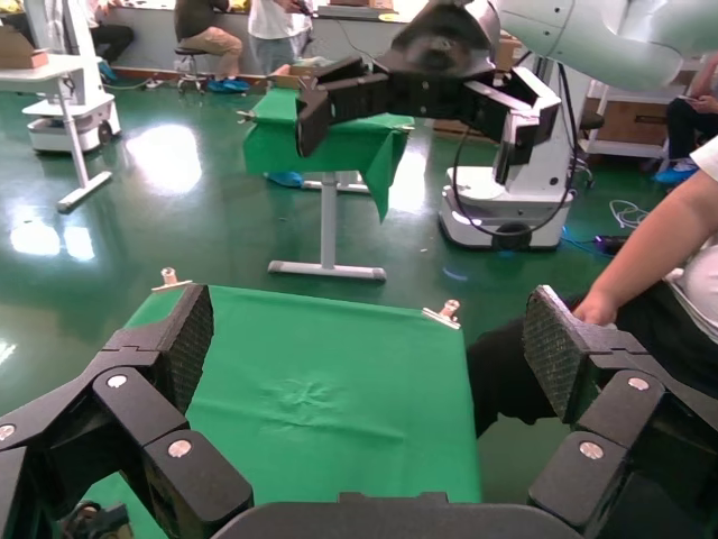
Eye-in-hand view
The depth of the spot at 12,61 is 268.1 cm.
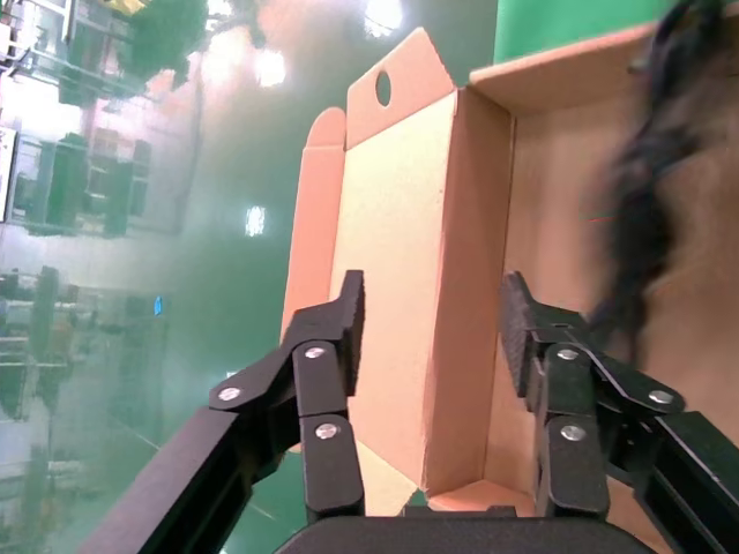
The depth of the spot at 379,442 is 32.3 cm.
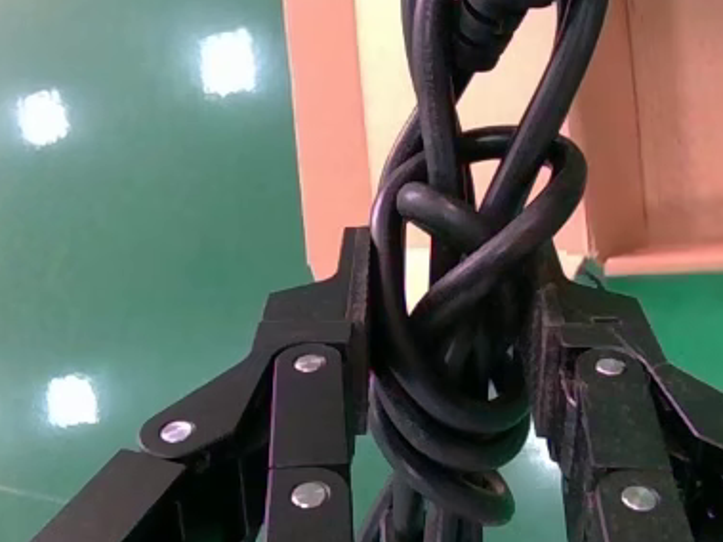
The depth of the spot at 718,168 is 37.8 cm.
